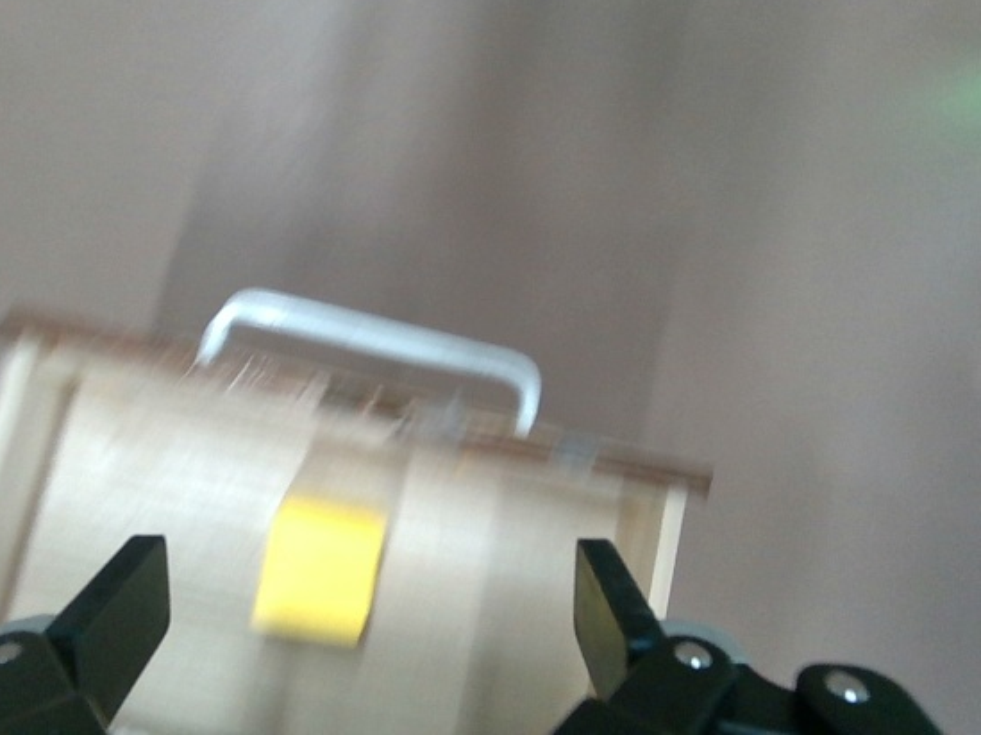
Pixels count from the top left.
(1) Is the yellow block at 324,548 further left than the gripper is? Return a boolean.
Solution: True
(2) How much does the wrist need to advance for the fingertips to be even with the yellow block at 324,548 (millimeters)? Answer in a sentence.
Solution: In the gripper's forward direction, the gap from the tips to the yellow block at 324,548 measures 159 millimeters.
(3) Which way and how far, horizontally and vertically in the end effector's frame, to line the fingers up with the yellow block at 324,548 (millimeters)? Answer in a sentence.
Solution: Aligning the claw with the yellow block at 324,548 in gripper coordinates takes 33 millimeters left and 63 millimeters down.
